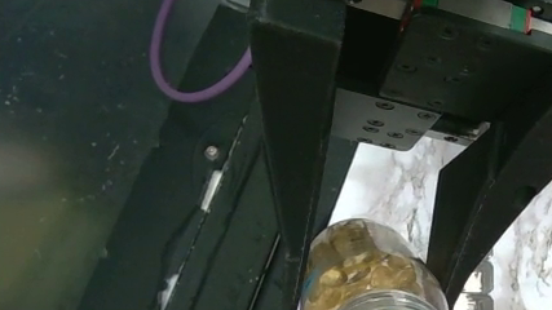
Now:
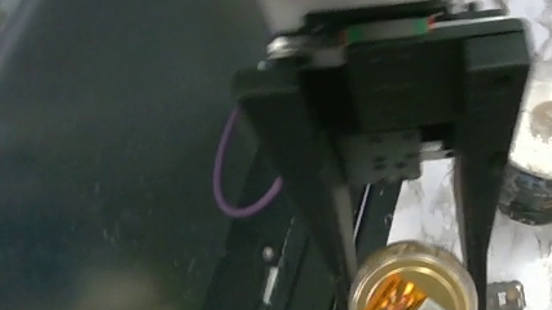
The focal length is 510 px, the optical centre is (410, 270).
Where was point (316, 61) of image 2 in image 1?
moved
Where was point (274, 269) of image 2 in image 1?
[218, 173]
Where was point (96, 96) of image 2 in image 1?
out of view
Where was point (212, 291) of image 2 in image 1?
[138, 186]
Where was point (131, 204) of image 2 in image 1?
[35, 60]
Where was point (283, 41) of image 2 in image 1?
moved
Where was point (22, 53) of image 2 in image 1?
out of view
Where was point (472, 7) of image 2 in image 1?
moved
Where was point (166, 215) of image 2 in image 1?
[83, 82]
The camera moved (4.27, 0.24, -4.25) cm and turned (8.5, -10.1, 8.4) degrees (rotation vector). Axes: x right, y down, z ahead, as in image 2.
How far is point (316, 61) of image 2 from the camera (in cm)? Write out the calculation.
In image 1: it moved, so can't triangulate
Depth by eye ≈ 17.2 cm
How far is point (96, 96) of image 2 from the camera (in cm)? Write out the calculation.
In image 1: out of view, so can't triangulate
Depth by eye ≈ 58.1 cm
